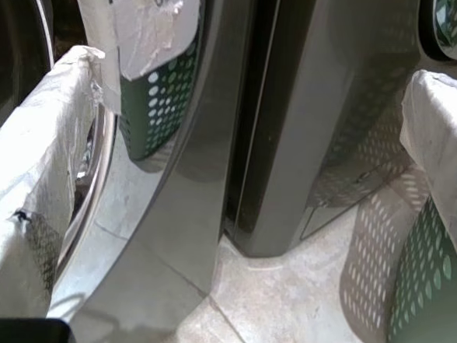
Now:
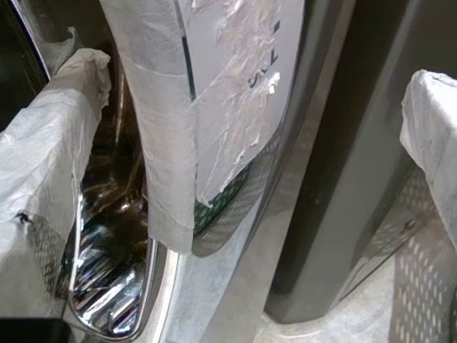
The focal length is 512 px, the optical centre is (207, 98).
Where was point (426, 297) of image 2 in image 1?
[380, 246]
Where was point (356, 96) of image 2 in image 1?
[290, 44]
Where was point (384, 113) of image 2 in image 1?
[316, 61]
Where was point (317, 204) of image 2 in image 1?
[267, 137]
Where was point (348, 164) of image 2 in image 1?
[289, 103]
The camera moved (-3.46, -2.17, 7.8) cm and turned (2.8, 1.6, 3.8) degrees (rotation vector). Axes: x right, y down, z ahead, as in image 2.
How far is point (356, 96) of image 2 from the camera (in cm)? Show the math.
In image 1: (290, 44)
Lens distortion: small
Without the rotation = (290, 44) rotated by (-2.8, -1.6, -3.8) degrees = (272, 64)
Parallax in x = 272 - 356 = -84 px
Pixels from centre = 272 - 207 = 65 px
Depth = (focal length × move right - pixels from centre × move ahead) / parallax = (512 × (-3.46) - 65 × 7.8) / (-84) = (-1771.52 - 507) / (-84) = -2278.52 / (-84) = 27.1 cm
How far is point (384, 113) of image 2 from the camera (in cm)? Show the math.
In image 1: (316, 61)
Lens distortion: small
Without the rotation = (316, 61) rotated by (-2.8, -1.6, -3.8) degrees = (299, 80)
Parallax in x = 299 - 384 = -85 px
Pixels from centre = 299 - 207 = 92 px
Depth = (focal length × move right - pixels from centre × move ahead) / parallax = (512 × (-3.46) - 92 × 7.8) / (-85) = (-1771.52 - 717.6) / (-85) = -2489.12 / (-85) = 29.3 cm
